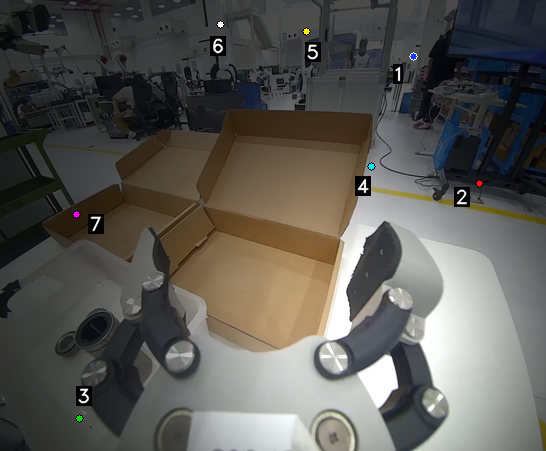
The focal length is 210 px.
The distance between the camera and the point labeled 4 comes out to two hundred thirty-three centimetres.
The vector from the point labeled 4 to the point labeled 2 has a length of ninety-nine centimetres.
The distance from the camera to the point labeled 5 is four hundred seventy-six centimetres.
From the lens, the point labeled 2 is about one hundred seventy centimetres away.
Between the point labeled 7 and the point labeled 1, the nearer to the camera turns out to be the point labeled 7.
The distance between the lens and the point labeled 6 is four hundred seventy-seven centimetres.
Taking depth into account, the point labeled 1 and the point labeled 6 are four hundred fifty-six centimetres apart.
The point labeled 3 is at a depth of twenty-two centimetres.
